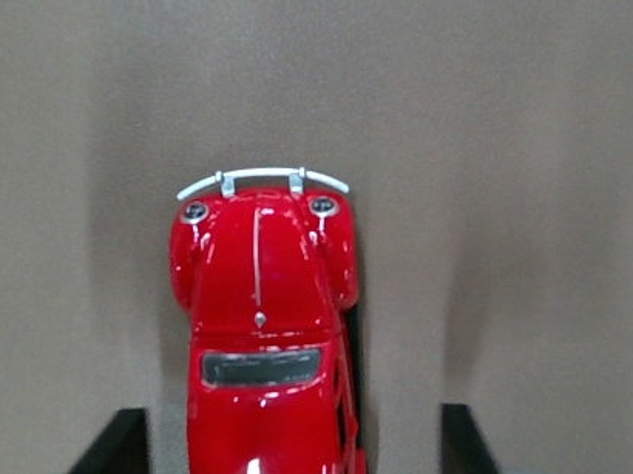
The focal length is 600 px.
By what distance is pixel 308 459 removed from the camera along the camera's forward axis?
137mm

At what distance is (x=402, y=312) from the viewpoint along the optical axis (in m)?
0.162

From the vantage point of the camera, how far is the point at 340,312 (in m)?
0.151

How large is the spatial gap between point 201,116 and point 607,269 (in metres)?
0.115

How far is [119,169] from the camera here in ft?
0.514

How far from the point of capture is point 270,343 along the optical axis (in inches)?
5.40

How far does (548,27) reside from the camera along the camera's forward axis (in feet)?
0.487

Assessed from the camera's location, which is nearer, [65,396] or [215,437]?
[215,437]

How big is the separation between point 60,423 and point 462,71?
5.67 inches

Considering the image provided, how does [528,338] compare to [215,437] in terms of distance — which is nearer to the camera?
[215,437]

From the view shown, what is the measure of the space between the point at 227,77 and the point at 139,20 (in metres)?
0.026

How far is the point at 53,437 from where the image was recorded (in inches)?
6.68

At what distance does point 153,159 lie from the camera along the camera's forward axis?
15.6 cm

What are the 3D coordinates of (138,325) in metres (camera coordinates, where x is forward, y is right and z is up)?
(0.164, -0.048, -0.023)

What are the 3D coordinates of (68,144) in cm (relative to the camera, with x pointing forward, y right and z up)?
(15.6, -6.4, 2.4)

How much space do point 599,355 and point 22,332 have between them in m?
0.157

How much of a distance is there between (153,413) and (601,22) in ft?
0.518

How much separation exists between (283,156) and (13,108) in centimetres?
7.1

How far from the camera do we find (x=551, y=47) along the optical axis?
149mm

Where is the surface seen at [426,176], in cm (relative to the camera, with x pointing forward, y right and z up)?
(15.6, 2.9, 1.6)
